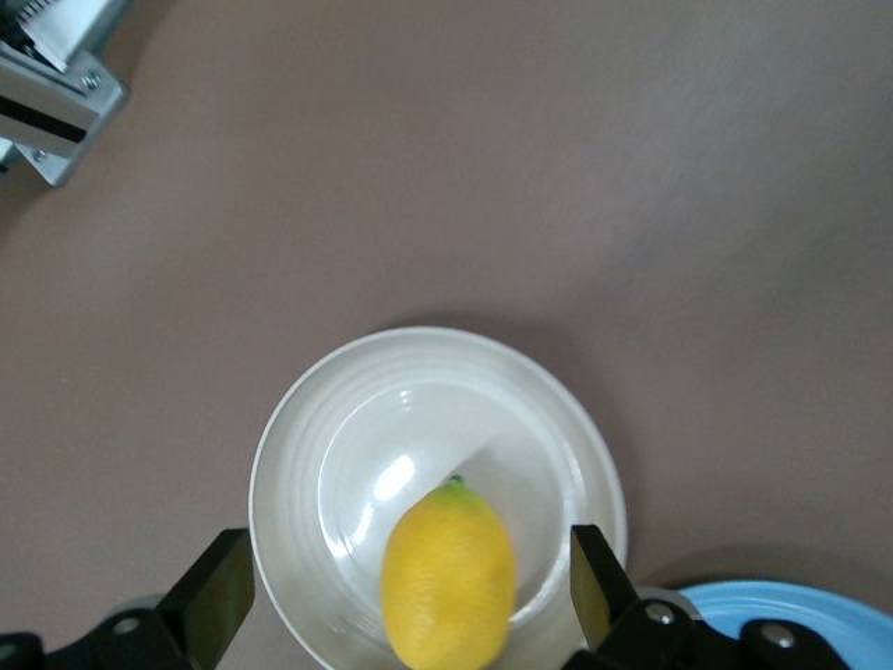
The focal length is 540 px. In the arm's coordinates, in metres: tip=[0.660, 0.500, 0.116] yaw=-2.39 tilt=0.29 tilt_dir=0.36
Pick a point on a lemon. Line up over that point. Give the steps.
Lemon: pixel (448, 566)
Spot straight below the gripper: (483, 455)
Offset right in the picture ≈ -0.005 m
Offset up in the picture ≈ -0.034 m
Picture right, in the arm's axes = (cos(yaw), sin(yaw)) = (cos(-2.39), sin(-2.39)) = (-0.731, -0.683)
Picture up, in the arm's axes = (-sin(yaw), cos(yaw)) = (0.683, -0.731)
Move = offset right * picture right + offset up * picture up = -0.005 * (-0.731, -0.683) + (-0.034) * (0.683, -0.731) = (-0.020, 0.028) m
New position = tip + move = (0.660, 0.500) + (-0.020, 0.028) = (0.640, 0.528) m
Length of the move = sqrt((-0.020)^2 + 0.028^2) = 0.034 m
Lined up before the move (within 0.02 m)? 0.034 >= 0.02, so no
